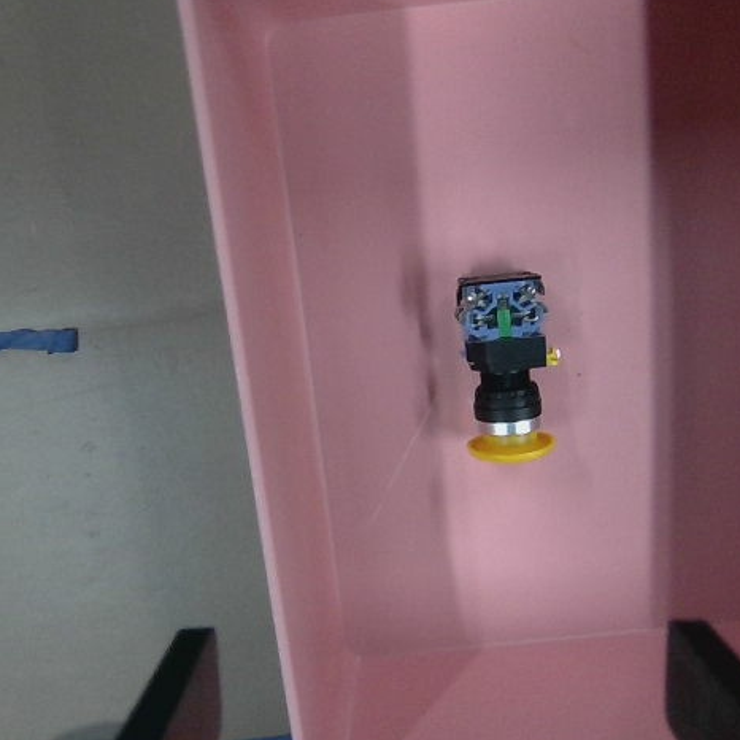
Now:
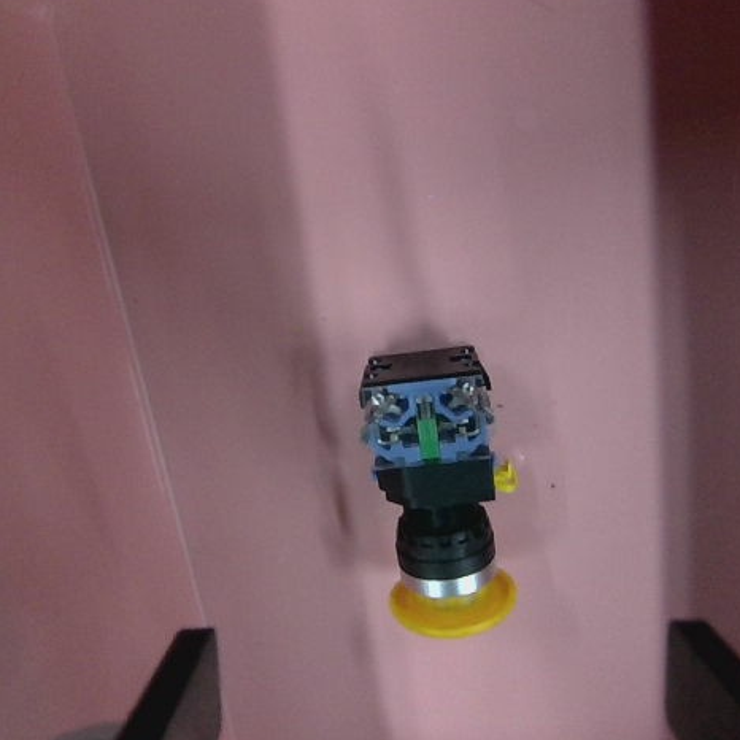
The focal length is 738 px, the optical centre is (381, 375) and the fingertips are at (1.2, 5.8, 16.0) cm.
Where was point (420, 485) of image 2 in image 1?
[497, 354]
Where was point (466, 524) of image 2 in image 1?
[525, 385]
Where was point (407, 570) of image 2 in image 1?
[481, 418]
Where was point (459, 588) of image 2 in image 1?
[518, 429]
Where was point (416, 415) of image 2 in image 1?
[497, 306]
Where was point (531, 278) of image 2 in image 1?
[570, 226]
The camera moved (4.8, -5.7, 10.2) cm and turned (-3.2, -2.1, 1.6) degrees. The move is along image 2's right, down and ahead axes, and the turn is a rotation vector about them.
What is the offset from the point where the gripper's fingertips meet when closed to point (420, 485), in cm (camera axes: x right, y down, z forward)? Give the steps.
In image 1: (497, 354)
Lens distortion: small
Without the rotation = (497, 354) rotated by (3.2, 2.1, -1.6) degrees = (524, 309)
Parallax in y = 309 − 485 = -176 px
Pixels from centre = 309 − 375 = -66 px
Depth = (focal length × move down − pixels from centre × move ahead) / parallax = (738 × (-5.7) − (-66) × 10.2) / (-176) = (-4206.6 − (-673.2)) / (-176) = -3533.4 / (-176) = 20.1 cm
Right of the camera = (x − centre x) × depth / focal length = (420 − 381) × 20.1 / 738 = 1.1 cm
Down from the camera = (y − centre y) × depth / focal length = (485 − 375) × 20.1 / 738 = 3.0 cm
Offset = (right, down, depth) − fingertips = (1.1, 3.0, 20.1) − (1.2, 5.8, 16.0) = (-0.1, -2.8, 4.1) cm
Between the fingers? no
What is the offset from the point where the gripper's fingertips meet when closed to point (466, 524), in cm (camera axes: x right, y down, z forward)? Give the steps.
In image 1: (525, 385)
Lens distortion: small
Without the rotation = (525, 385) rotated by (3.2, 2.1, -1.6) degrees = (553, 339)
Parallax in y = 339 − 524 = -185 px
Pixels from centre = 339 − 375 = -36 px
Depth = (focal length × move down − pixels from centre × move ahead) / parallax = (738 × (-5.7) − (-36) × 10.2) / (-185) = (-4206.6 − (-367.2)) / (-185) = -3839.4 / (-185) = 20.8 cm
Right of the camera = (x − centre x) × depth / focal length = (466 − 381) × 20.8 / 738 = 2.4 cm
Down from the camera = (y − centre y) × depth / focal length = (524 − 375) × 20.8 / 738 = 4.2 cm
Offset = (right, down, depth) − fingertips = (2.4, 4.2, 20.8) − (1.2, 5.8, 16.0) = (1.2, -1.6, 4.8) cm
Between the fingers? no
